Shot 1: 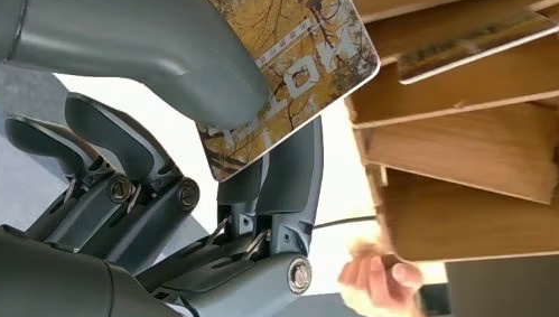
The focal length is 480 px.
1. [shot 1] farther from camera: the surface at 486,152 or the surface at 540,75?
the surface at 486,152
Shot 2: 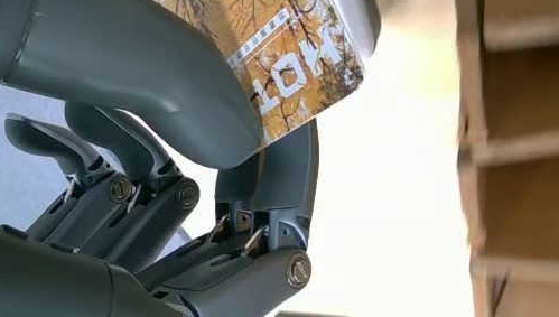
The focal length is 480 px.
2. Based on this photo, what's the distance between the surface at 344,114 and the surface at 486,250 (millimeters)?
143 millimeters
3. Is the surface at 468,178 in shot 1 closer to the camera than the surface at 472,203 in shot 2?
no
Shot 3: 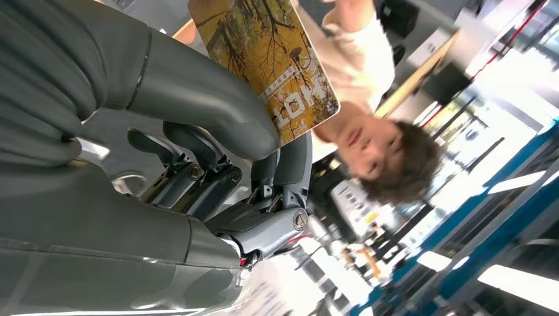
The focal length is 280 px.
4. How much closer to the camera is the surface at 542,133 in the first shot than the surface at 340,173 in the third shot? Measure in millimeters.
1816 millimeters
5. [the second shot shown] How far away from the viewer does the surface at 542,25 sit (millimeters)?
90 millimeters
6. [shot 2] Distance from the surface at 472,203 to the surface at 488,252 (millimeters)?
13 millimeters
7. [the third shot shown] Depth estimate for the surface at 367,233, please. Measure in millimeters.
1984 millimeters
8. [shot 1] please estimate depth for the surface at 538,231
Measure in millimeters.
260 millimeters
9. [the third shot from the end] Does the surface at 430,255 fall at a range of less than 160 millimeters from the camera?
no
